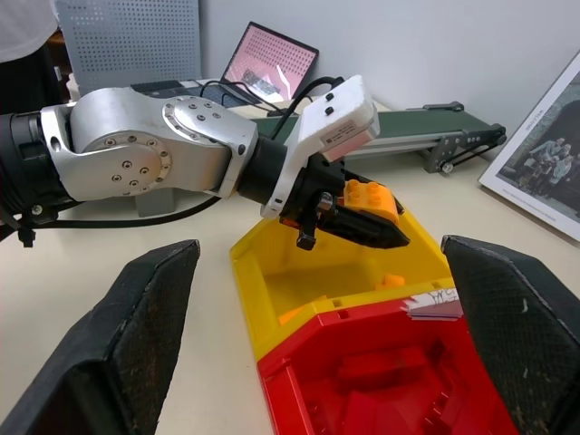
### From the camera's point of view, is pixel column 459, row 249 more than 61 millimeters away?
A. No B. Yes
B

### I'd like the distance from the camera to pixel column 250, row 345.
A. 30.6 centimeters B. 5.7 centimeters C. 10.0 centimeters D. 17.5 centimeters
A

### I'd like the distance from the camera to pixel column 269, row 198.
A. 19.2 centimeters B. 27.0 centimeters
B

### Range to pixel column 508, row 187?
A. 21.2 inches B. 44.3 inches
A

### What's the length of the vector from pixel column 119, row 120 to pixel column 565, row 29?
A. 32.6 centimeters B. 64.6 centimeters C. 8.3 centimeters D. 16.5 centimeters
B

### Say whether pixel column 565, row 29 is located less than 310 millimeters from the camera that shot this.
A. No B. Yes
A

